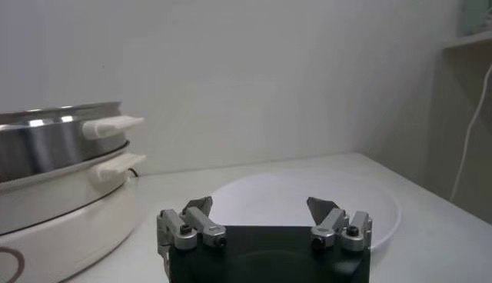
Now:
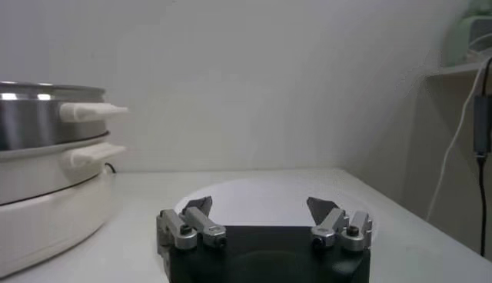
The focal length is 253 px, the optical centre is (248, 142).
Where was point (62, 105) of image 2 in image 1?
[84, 124]
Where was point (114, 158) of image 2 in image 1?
[135, 165]
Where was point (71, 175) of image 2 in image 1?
[100, 188]
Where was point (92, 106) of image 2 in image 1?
[111, 121]
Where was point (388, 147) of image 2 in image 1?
[406, 127]
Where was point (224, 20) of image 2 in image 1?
[226, 15]
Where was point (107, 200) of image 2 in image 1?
[134, 206]
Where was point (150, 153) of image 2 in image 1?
[168, 155]
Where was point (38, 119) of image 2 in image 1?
[64, 140]
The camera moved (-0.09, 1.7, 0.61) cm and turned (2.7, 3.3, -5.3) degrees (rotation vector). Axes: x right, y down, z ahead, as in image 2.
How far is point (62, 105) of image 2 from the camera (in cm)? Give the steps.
In image 1: (84, 124)
Lens distortion: small
Without the rotation = (84, 124) rotated by (-2.7, -3.3, 5.3) degrees = (65, 119)
Disparity in y = 119 − 105 = 14 px
Pixels from centre = 119 − 142 = -23 px
Depth = (focal length × move down − pixels from centre × move ahead) ÷ disparity = (253 × 1.7 − (-23) × 0.61) ÷ 14 = (430.1 − (-14.03)) ÷ 14 = 444.13 ÷ 14 = 31.7 cm
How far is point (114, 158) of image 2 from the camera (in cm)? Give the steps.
In image 1: (135, 165)
Lens distortion: small
Without the rotation = (135, 165) rotated by (-2.7, -3.3, 5.3) degrees = (114, 166)
Disparity in y = 166 − 158 = 8 px, too small to triangulate
Depth ≈ 72.3 cm
